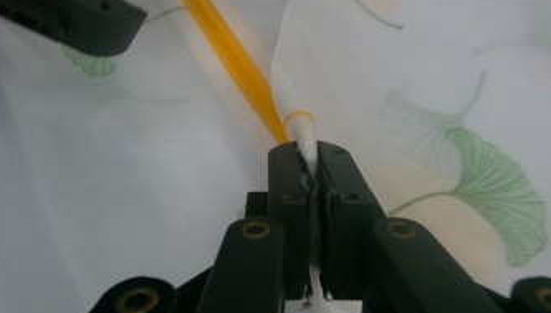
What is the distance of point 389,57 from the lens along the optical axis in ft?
0.542

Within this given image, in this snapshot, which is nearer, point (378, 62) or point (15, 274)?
point (15, 274)

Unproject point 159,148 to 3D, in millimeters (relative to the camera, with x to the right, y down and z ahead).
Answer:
(-47, -3, 147)

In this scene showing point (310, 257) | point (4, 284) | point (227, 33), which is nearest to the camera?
point (310, 257)

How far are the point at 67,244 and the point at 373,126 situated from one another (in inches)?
4.98

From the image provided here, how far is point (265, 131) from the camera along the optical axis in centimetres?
15.0

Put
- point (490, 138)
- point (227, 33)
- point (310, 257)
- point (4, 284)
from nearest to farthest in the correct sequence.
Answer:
point (310, 257) → point (4, 284) → point (490, 138) → point (227, 33)

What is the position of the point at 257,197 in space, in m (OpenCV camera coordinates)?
(-0.005, 0.010, 0.091)

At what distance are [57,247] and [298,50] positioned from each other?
12.7 cm

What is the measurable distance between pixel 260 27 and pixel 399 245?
135 millimetres

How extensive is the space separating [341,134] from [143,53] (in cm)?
9.8

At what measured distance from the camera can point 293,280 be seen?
3.14 inches

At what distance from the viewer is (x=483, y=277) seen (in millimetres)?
124

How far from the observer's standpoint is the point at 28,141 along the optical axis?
0.147 meters

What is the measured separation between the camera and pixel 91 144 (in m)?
0.147

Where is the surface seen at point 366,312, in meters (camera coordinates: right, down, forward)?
(0.019, 0.033, 0.076)

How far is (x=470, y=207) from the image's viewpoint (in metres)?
0.135

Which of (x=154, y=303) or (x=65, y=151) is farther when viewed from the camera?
(x=65, y=151)

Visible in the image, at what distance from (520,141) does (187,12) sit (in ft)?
0.525

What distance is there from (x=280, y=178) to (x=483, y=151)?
0.100 metres

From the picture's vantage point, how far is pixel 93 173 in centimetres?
14.2

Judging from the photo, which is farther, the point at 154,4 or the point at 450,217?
the point at 154,4

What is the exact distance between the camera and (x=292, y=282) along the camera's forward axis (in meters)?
0.080
